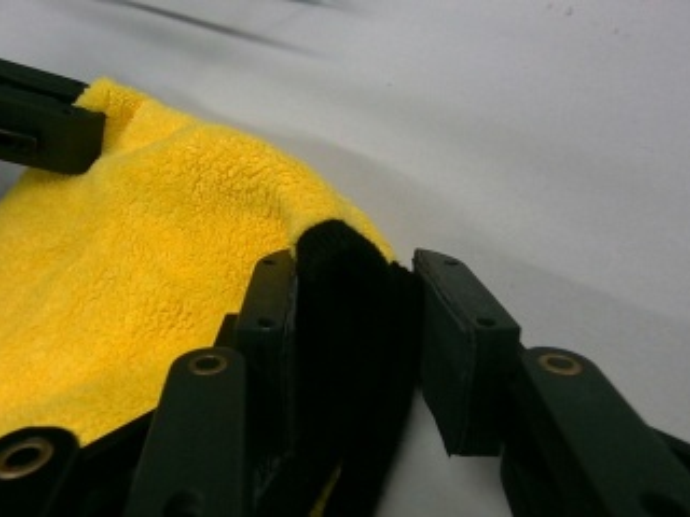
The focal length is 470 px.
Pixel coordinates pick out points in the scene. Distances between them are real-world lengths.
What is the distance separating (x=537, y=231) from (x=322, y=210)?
5.2 cm

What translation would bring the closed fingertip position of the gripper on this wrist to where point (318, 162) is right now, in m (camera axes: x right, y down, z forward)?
(-0.010, -0.038, 0.029)

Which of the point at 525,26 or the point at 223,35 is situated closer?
the point at 525,26

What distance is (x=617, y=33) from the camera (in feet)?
0.431

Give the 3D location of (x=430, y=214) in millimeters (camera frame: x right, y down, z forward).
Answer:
(22, -12, 124)

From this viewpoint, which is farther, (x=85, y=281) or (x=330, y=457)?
(x=85, y=281)

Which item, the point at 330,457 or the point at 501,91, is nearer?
the point at 330,457

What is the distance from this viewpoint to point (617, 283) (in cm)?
10.4

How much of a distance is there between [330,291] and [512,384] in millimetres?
36

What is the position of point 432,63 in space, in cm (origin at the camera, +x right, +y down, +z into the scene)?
(2.7, -6.0, 14.6)

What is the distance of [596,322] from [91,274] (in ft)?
0.410

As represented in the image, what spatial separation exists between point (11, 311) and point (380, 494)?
0.118 metres

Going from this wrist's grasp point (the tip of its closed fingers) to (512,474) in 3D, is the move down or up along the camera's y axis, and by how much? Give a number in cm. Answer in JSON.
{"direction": "down", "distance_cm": 2.3}

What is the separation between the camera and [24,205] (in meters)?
0.157

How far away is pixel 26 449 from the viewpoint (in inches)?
2.12

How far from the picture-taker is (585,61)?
13.0 centimetres

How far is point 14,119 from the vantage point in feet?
0.418

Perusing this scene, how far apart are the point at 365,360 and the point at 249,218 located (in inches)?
1.83

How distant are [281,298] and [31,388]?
8.1 centimetres

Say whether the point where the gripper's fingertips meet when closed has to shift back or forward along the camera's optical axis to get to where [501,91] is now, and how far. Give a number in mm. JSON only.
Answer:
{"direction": "forward", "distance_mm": 21}

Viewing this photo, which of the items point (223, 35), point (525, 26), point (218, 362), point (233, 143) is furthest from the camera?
point (223, 35)

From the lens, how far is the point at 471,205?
0.399ft

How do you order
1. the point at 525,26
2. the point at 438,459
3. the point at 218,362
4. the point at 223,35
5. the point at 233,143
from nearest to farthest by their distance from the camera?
1. the point at 218,362
2. the point at 438,459
3. the point at 233,143
4. the point at 525,26
5. the point at 223,35

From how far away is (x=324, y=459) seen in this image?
0.265 ft

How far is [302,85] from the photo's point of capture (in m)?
0.158

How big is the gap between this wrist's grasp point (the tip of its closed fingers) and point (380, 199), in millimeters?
31

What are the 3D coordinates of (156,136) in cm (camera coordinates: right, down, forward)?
(-6.0, -3.9, 14.6)
